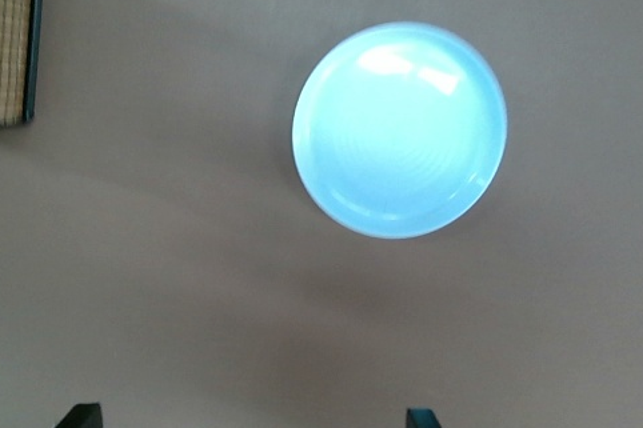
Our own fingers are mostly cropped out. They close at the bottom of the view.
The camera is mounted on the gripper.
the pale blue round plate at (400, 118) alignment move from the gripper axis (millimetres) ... right 110 and up 127
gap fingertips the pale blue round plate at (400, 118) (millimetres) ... 354
